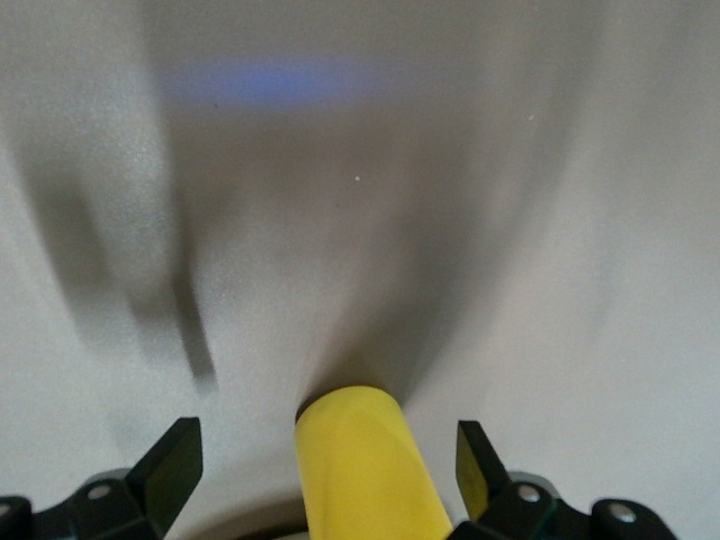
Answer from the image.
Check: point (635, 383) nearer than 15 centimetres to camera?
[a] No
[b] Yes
a
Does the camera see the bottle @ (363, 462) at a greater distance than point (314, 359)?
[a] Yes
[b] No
b
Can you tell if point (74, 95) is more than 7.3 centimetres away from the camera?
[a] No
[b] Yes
b
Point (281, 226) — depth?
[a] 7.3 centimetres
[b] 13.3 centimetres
b
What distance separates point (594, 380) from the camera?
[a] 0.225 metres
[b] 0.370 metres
a
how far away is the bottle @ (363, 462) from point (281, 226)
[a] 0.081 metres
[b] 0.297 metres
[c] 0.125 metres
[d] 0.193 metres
a
